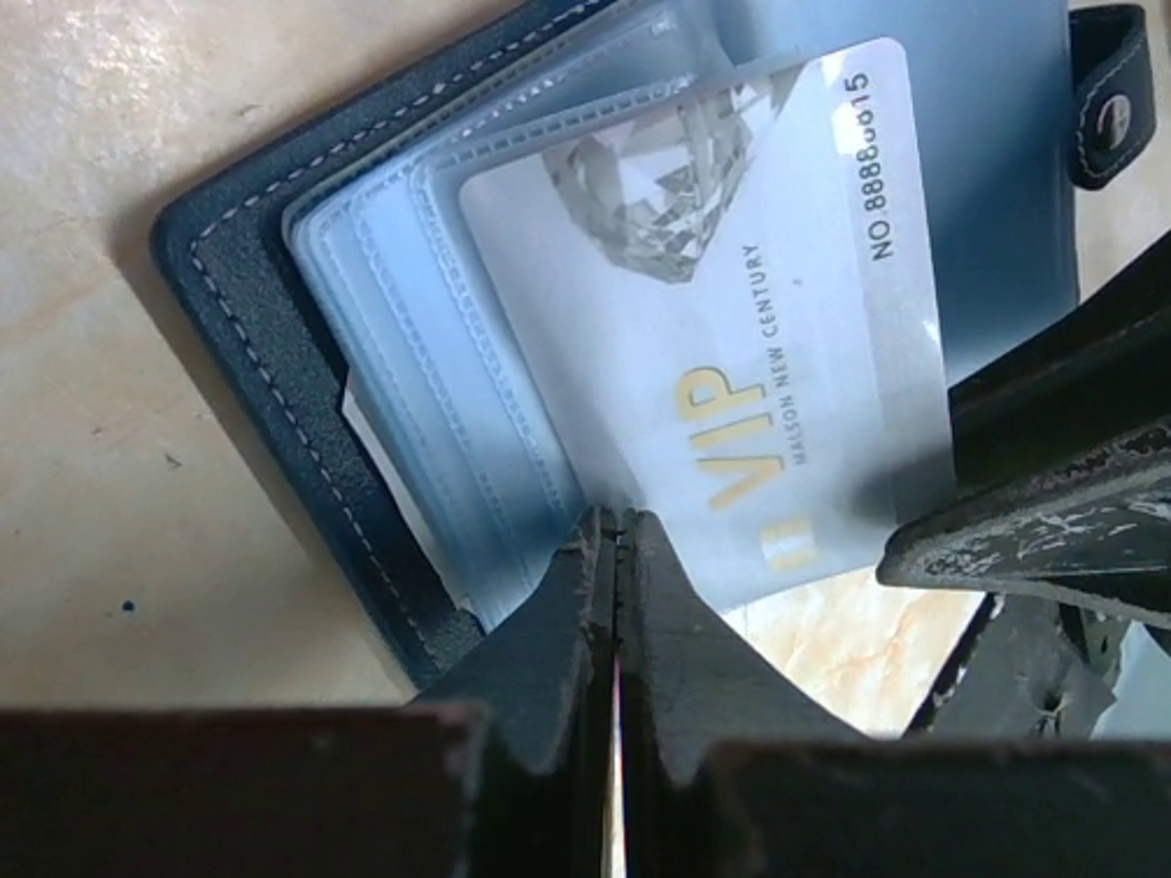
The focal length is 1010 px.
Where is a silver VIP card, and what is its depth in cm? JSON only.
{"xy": [706, 236], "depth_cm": 12.6}
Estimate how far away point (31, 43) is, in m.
0.093
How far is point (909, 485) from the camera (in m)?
0.152
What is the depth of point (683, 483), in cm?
14.8
